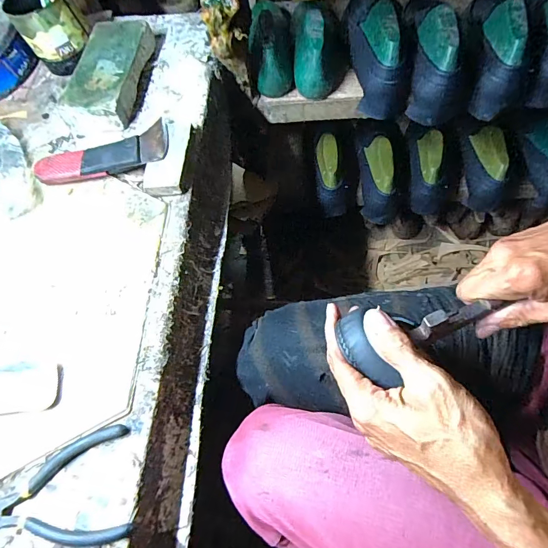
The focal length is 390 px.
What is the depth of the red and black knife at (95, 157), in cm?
51.1
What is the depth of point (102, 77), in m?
0.546
